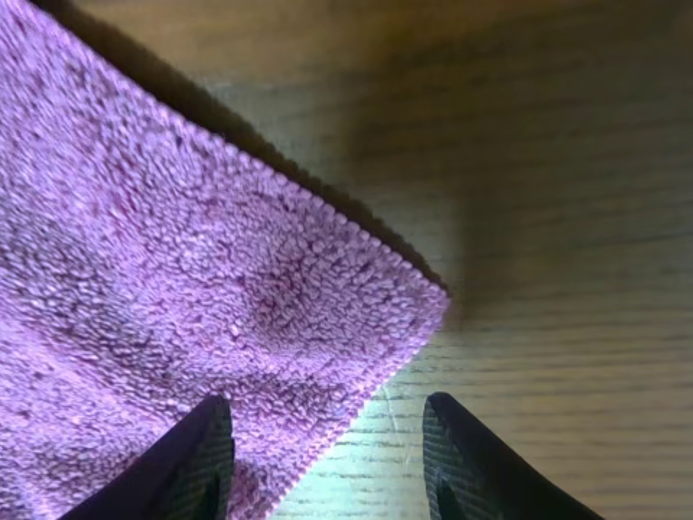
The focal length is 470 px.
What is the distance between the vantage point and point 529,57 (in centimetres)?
8.3

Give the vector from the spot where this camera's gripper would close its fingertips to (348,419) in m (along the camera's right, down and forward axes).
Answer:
(0.006, 0.006, 0.023)

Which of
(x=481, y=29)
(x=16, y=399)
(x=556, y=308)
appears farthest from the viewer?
(x=16, y=399)

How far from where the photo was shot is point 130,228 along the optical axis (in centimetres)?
10.3

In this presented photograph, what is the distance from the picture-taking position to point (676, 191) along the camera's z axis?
3.57 inches

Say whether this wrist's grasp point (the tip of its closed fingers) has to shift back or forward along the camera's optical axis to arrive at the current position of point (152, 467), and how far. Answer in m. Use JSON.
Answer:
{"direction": "back", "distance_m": 0.032}

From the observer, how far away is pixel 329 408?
11.6 cm

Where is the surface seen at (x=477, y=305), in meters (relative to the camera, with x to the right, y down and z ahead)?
(0.028, 0.010, 0.104)

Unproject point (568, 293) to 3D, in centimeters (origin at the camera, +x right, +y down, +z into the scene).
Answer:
(4.7, 0.7, 10.1)

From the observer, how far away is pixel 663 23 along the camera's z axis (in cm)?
8.0

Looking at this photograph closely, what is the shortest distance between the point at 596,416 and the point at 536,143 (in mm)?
68

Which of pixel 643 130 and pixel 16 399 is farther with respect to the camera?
pixel 16 399

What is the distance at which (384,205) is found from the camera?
97 millimetres

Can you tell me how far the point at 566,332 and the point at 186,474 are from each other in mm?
83

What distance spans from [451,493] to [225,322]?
0.060 m

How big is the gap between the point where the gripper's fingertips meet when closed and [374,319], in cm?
2.6

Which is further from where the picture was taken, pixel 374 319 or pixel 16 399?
pixel 16 399

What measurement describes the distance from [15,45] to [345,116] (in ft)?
0.220

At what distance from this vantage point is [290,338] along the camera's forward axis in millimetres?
109

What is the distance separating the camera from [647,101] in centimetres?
8.5

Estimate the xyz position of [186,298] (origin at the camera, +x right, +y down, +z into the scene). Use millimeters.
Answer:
(-38, 9, 108)

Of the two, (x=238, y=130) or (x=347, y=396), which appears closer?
(x=238, y=130)

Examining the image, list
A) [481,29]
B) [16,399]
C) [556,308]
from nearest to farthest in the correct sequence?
[481,29]
[556,308]
[16,399]

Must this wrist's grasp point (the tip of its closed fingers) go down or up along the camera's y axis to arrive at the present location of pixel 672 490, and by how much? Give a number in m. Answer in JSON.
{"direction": "down", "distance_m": 0.023}

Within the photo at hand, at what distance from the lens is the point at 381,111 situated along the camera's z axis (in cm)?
8.9

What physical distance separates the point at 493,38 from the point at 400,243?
0.042m
